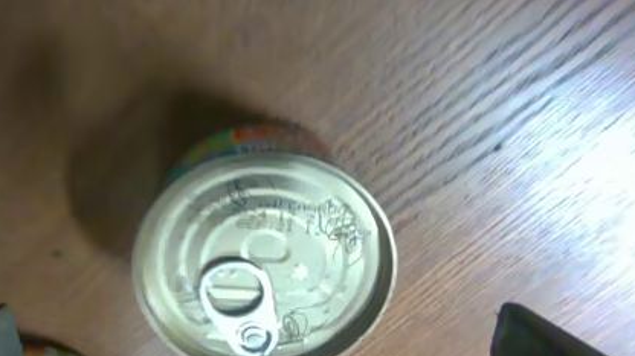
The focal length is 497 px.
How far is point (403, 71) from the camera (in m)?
0.159
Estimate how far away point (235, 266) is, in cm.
14.5
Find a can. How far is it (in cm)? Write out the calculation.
Pixel: (265, 266)
Opposite edges: (164, 189), (359, 338)
Size in pixels = sqrt((359 - 164)^2 + (338 - 189)^2) = 245 px
Physical size: about 7.2 cm
Depth = focal length * physical size / size in pixels = 497 * 7.2 / 245 = 14.6 cm
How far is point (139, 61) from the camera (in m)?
0.157
